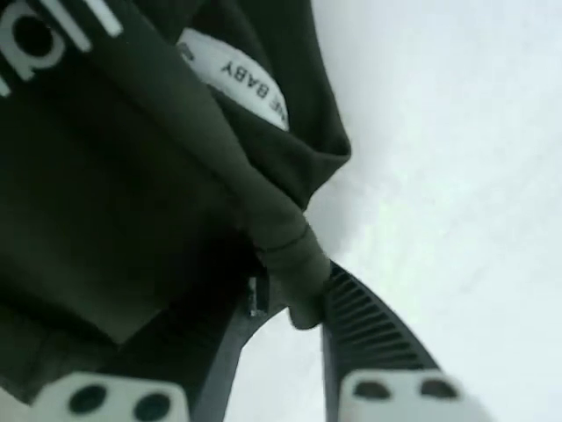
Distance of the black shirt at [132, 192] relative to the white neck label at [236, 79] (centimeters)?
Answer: 4.6
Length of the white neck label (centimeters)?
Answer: 2.8
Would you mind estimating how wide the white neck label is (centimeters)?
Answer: 1.0
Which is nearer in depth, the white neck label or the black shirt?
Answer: white neck label
